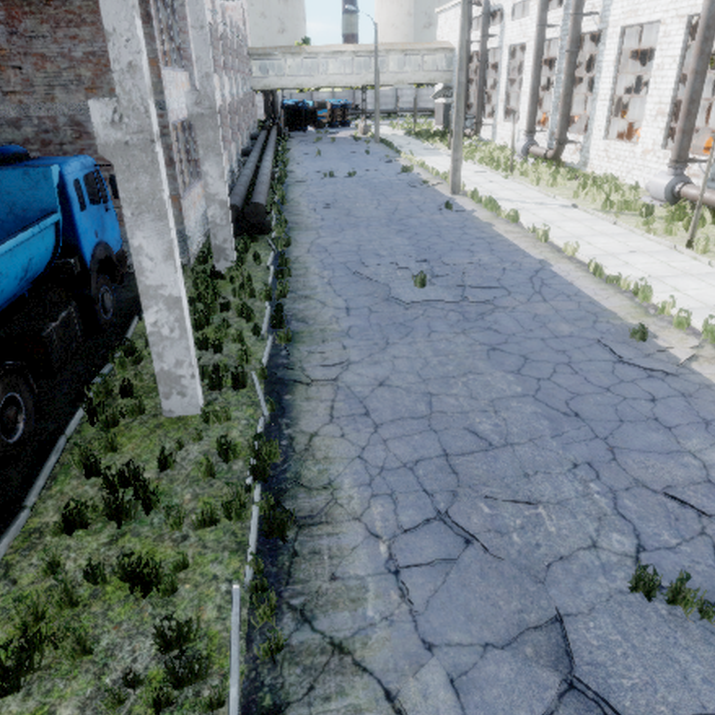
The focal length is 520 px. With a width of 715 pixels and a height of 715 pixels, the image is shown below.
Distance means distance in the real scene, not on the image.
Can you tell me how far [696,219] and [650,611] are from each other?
13.6 meters

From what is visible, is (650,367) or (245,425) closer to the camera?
(245,425)

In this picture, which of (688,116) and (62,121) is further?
(688,116)

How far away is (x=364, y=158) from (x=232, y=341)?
27547mm

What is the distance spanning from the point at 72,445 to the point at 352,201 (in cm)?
1754

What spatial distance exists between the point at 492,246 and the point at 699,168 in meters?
10.8

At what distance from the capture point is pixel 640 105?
48050mm

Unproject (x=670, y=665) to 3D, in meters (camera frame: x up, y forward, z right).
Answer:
(-2.74, 5.09, 2.81)

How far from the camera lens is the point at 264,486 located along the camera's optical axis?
7211mm

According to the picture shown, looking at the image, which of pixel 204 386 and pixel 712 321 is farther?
pixel 712 321

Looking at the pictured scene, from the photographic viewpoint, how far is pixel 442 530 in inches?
255

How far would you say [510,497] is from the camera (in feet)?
22.7

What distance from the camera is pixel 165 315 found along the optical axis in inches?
306

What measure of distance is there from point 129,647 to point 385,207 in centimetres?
1896

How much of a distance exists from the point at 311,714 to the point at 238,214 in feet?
49.0

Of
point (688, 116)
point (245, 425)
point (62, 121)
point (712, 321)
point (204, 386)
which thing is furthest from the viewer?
point (688, 116)

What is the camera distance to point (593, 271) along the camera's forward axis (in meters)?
13.8

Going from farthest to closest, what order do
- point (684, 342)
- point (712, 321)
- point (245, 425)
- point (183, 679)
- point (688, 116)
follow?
point (688, 116)
point (712, 321)
point (684, 342)
point (245, 425)
point (183, 679)

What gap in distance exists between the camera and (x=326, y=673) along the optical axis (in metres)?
5.10

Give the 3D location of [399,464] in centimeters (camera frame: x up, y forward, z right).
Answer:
(-147, 754, 58)

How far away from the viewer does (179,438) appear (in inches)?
309

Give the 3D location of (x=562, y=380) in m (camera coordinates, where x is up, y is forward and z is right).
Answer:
(-0.36, 9.41, 3.61)

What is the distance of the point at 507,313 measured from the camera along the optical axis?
39.1 ft
